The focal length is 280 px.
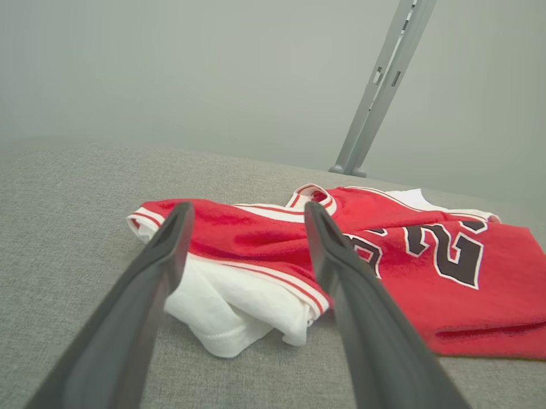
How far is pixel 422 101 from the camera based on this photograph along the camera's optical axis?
2.371 feet

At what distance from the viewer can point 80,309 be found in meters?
0.17

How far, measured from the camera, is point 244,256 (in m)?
0.20

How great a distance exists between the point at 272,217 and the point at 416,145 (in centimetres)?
70.0

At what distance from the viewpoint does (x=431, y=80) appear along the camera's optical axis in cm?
69.4

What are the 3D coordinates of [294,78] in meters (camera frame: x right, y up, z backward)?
(0.049, 0.298, -0.651)

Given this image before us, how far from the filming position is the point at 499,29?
0.64 m

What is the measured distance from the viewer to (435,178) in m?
0.86

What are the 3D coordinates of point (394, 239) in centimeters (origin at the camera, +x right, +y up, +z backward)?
(9.7, -2.8, -23.5)

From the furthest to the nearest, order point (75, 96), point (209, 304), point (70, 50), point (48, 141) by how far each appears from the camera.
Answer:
point (75, 96)
point (70, 50)
point (48, 141)
point (209, 304)

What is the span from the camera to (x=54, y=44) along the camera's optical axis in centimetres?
53.4

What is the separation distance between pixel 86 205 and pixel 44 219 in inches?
1.47

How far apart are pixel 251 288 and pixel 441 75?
0.76 metres

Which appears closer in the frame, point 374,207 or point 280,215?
point 280,215

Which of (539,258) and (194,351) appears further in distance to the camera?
(539,258)

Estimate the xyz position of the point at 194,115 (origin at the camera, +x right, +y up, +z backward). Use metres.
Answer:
(-0.196, 0.226, -0.671)

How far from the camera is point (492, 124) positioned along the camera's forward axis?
30.65 inches

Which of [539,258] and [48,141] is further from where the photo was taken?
[48,141]

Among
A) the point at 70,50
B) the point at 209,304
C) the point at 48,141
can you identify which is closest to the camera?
the point at 209,304

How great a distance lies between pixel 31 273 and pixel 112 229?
68 millimetres

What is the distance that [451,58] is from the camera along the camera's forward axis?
67.0cm

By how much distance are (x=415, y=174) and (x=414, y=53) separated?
33.4 cm

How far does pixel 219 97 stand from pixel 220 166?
349 mm
